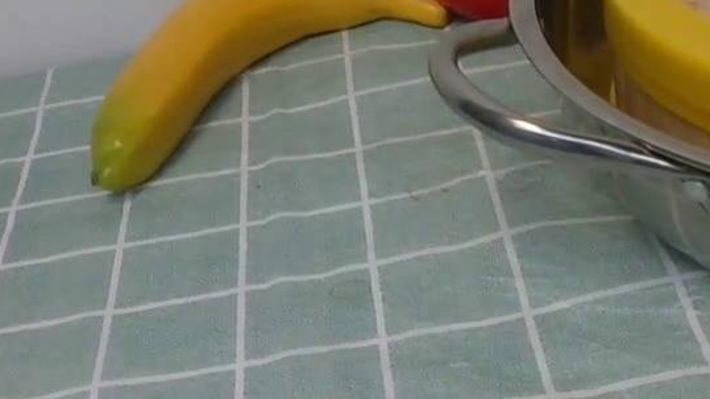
**Tell me the distance from the viewpoint to the surface at (530,373).
A) 13.7 in B) 27.7 in C) 19.5 in**
A) 13.7 in

**In the actual world, the surface at (692,282) is how far from the surface at (312,63)?
A) 8.5 in B) 4.3 in C) 17.0 in**
A) 8.5 in

**What's the z-distance of the surface at (312,63) from the camera?
A) 20.6 in B) 14.5 in**
A) 20.6 in

**Give me the depth of the surface at (235,311).
A) 15.5 in B) 32.8 in**
A) 15.5 in

**What's the camera's distance to the surface at (293,53)?
A) 31.9 in B) 9.2 in C) 13.9 in D) 21.1 in**
D) 21.1 in

**Taking depth into account, what's the distance between the surface at (293,53) and the surface at (329,228)?
A) 5.4 in B) 3.0 in**
A) 5.4 in

**Give the range difference of the surface at (329,228) relative to the surface at (692,282).
A) 1.5 in B) 2.2 in C) 1.0 in**
B) 2.2 in

**camera to the surface at (689,154) distance pls
A) 24.3 in B) 11.9 in**
B) 11.9 in

